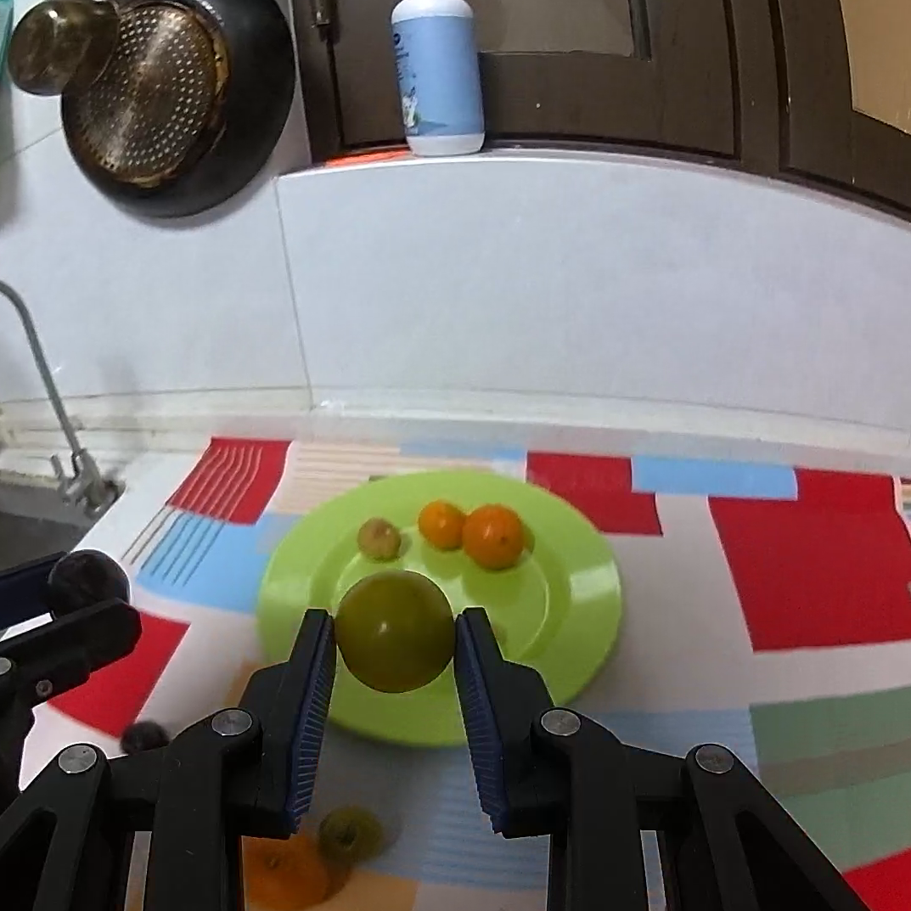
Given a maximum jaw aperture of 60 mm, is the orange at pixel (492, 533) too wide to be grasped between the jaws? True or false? false
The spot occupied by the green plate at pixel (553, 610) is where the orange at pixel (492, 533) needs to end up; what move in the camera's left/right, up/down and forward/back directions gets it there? right by 34 mm, then down by 43 mm, then back by 22 mm
